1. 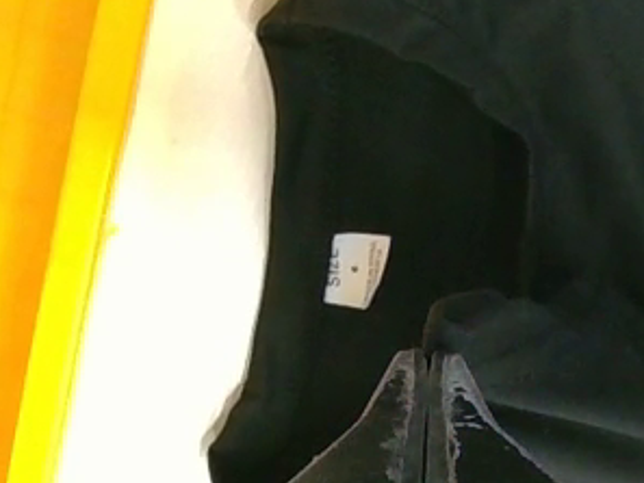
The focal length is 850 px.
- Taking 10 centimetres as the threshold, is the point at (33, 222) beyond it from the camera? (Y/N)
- Y
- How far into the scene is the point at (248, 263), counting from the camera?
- The depth is 29.0 centimetres.
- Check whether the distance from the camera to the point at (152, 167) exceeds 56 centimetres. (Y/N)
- N
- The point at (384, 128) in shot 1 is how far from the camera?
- The depth is 27.7 centimetres.
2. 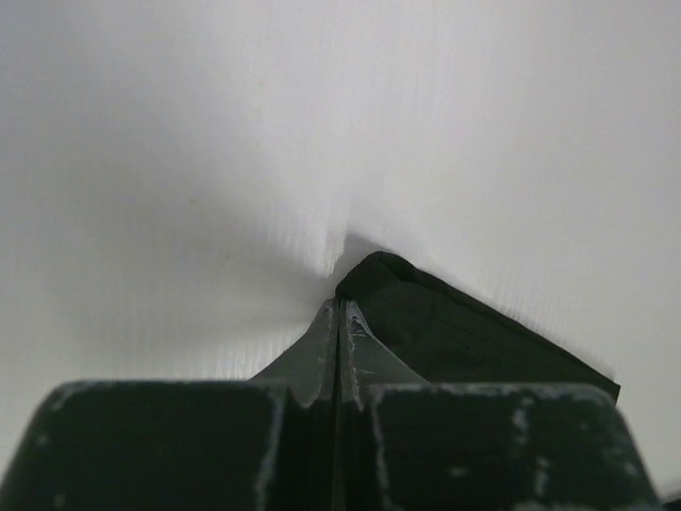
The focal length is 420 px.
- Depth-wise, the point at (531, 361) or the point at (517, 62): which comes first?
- The point at (517, 62).
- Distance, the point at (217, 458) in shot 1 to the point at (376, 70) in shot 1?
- It's about 14.3 centimetres.
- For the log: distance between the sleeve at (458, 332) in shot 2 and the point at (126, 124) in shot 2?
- Around 14.2 centimetres.
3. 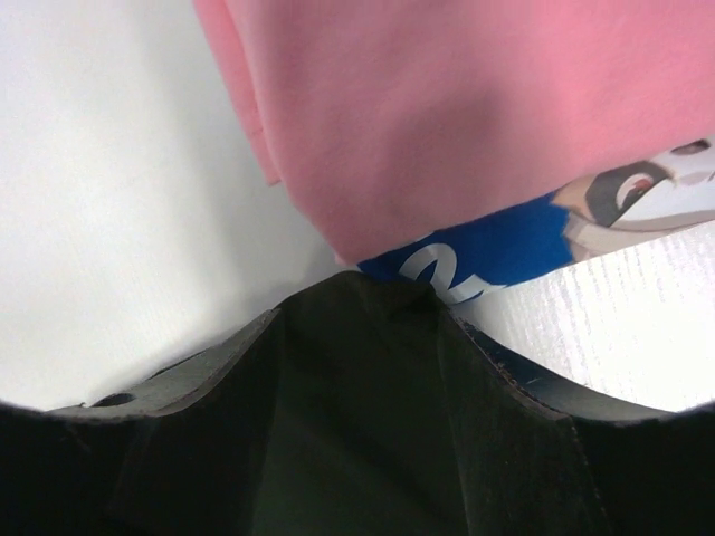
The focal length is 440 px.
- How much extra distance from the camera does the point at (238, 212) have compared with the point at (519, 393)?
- 13.7 centimetres.
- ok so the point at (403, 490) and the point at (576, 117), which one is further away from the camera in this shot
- The point at (403, 490).
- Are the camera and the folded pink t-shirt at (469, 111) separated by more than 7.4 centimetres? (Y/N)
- Y
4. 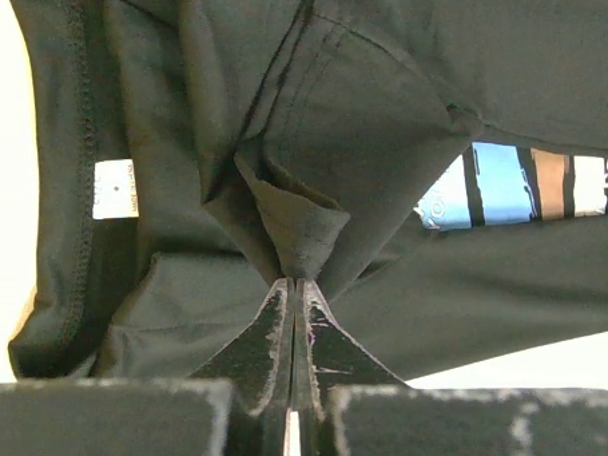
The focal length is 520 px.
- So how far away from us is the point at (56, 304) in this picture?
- The point at (56, 304) sits about 22.0 centimetres away.
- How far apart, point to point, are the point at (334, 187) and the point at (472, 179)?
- About 12.8 centimetres.
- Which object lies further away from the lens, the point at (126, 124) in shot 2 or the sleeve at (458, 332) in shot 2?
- the sleeve at (458, 332) in shot 2
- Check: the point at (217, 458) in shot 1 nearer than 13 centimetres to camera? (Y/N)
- N
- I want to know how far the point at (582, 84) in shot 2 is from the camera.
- Depth: 16.7 centimetres.
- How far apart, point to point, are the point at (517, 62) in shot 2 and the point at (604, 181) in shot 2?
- Just about 6.8 centimetres.
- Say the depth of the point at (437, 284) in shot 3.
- It's roughly 16.4 centimetres from the lens.
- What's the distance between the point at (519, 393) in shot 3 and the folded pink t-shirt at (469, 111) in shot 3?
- My estimate is 6.8 centimetres.
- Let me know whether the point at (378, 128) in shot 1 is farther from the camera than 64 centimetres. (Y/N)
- N
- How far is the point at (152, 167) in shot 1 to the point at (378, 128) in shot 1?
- Around 7.4 centimetres, point to point.
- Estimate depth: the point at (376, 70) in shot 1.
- Its depth is about 27.3 centimetres.
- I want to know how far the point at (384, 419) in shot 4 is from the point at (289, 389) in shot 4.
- About 4.7 centimetres, straight-line.
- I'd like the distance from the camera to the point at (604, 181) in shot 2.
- I'd say 18.1 centimetres.
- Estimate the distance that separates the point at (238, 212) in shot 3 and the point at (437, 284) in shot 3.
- It's about 10.8 centimetres.
